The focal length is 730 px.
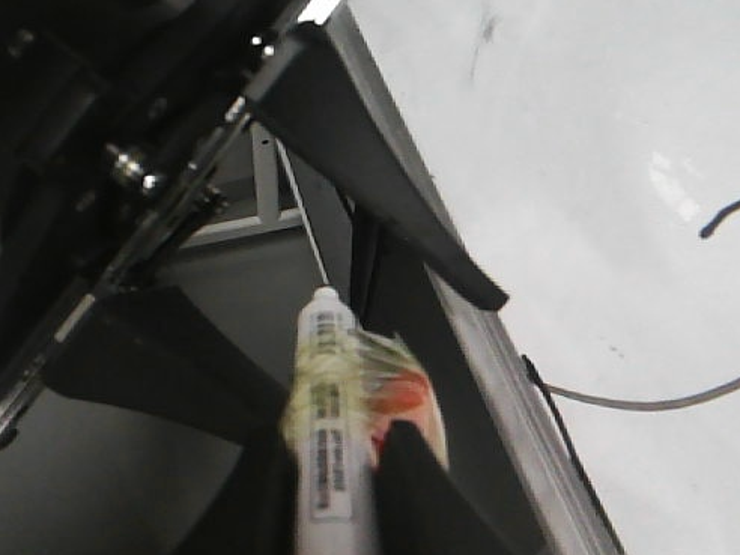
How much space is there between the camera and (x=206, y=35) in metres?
0.149

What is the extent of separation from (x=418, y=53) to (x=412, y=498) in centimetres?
31.1

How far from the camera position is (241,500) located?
0.289 ft

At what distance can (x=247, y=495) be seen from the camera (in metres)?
0.089

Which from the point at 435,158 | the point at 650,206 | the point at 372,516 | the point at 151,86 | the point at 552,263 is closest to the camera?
the point at 372,516

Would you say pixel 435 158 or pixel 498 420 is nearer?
pixel 498 420

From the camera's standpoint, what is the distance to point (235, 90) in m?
0.172

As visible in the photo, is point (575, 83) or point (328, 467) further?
point (575, 83)

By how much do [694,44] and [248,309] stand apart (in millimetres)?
1146

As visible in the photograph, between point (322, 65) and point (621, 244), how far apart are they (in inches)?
6.17

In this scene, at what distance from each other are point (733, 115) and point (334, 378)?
7.79 inches

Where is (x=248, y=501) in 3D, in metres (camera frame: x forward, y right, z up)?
(0.088, -0.015, -0.027)

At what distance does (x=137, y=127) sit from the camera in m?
0.153

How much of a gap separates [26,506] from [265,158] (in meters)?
0.677

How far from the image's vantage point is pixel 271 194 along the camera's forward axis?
1346 mm

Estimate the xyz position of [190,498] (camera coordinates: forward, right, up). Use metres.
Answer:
(1.159, -0.285, -0.350)

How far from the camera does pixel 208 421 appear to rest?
17.3 centimetres

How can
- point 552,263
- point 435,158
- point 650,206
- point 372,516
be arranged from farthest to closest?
point 435,158 > point 552,263 > point 650,206 > point 372,516

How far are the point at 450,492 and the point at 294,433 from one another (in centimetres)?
3.1

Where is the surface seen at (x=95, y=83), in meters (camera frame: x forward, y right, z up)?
(0.145, -0.055, 0.039)

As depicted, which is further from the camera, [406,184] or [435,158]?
[435,158]

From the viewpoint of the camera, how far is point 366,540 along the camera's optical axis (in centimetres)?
9.3

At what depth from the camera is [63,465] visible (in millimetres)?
1178
